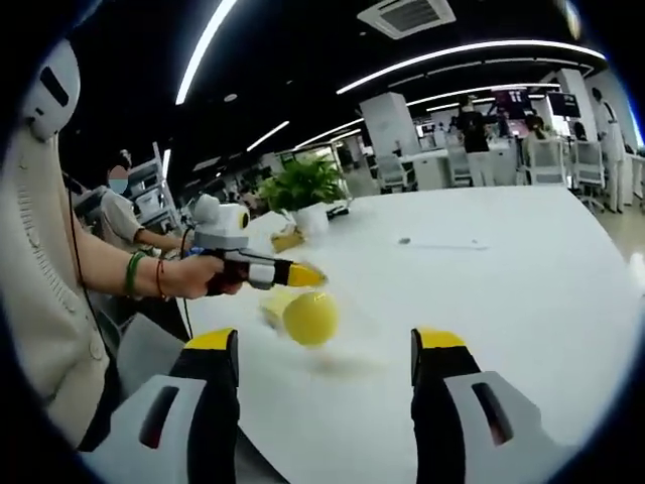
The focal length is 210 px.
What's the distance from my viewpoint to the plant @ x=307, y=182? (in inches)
Close to 33.2 inches.
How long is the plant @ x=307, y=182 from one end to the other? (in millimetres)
I make the plant @ x=307, y=182 about 360 millimetres.
